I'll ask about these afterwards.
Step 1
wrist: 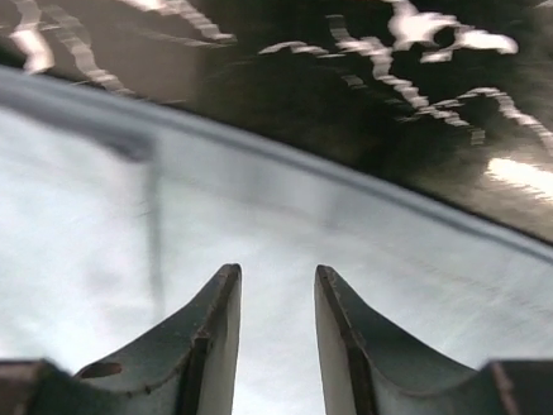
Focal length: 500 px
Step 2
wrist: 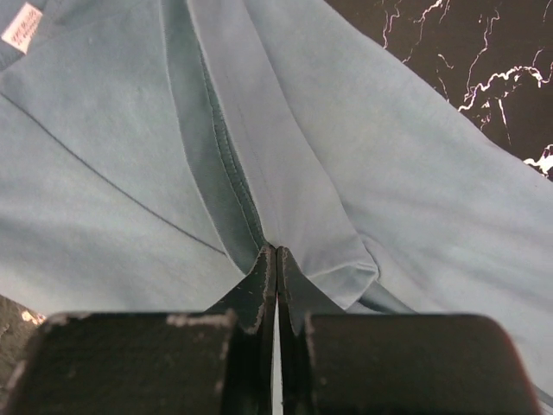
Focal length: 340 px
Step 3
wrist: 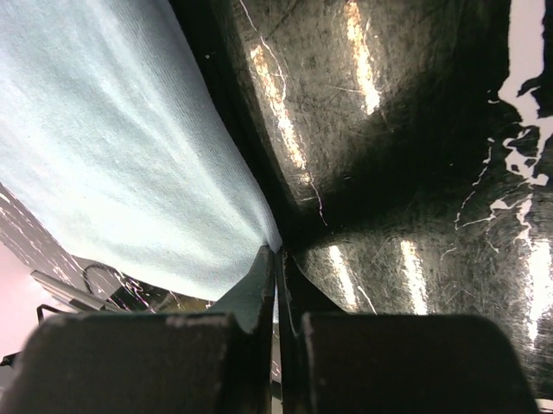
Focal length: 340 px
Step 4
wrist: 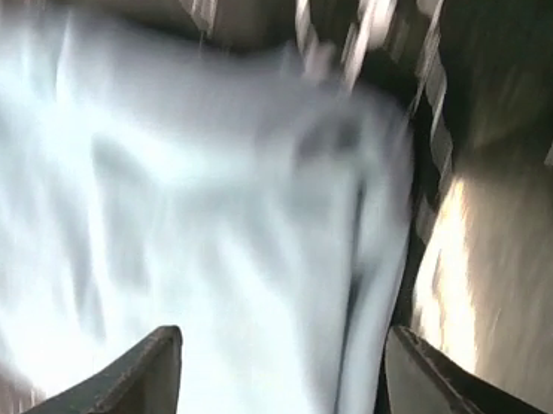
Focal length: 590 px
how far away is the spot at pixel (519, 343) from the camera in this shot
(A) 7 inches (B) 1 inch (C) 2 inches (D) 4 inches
A
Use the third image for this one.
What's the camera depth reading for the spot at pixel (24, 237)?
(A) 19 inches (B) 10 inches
A
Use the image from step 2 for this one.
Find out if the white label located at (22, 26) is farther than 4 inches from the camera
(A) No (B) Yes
B
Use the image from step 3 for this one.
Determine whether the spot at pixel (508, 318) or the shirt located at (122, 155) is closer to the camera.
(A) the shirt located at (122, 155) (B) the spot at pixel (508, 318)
B
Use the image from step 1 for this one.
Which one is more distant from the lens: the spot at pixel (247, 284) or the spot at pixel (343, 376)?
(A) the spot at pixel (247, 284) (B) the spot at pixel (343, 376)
A
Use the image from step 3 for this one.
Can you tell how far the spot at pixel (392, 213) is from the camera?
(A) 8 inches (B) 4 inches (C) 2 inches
B
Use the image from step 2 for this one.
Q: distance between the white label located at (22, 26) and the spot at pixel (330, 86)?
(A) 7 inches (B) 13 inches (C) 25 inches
A
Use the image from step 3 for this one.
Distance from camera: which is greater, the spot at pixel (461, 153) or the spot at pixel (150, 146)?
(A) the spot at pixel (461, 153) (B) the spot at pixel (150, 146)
B
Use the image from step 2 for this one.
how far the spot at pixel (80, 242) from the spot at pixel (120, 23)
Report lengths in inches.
5 inches.
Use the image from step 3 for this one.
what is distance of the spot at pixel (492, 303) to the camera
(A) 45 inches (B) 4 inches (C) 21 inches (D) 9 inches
B
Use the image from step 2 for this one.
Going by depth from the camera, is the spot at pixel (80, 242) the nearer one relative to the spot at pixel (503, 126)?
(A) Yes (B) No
A
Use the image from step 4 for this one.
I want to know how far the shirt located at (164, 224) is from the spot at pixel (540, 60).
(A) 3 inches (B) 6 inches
B
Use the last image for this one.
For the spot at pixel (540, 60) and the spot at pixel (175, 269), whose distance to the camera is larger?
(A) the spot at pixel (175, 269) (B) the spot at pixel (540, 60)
A
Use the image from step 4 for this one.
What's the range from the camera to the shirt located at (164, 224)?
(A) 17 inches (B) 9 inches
B
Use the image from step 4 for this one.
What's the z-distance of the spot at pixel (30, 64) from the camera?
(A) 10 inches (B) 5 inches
A
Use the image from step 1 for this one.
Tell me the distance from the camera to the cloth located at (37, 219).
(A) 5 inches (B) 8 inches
B
